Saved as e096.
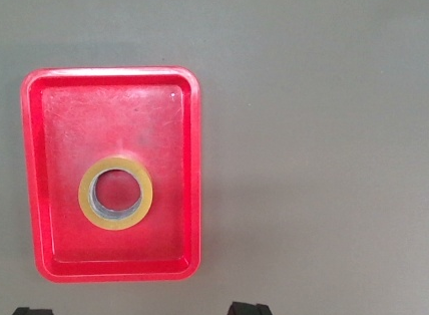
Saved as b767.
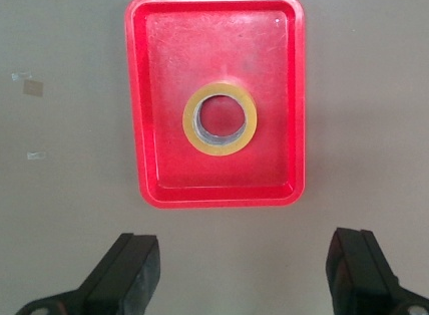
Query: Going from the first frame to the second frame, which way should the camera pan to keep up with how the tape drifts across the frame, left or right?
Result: Right.
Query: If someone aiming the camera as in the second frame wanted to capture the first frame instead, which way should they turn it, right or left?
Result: Right.
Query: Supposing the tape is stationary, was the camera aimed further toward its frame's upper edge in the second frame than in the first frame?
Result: No.
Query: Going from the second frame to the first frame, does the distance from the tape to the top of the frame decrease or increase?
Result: Increase.
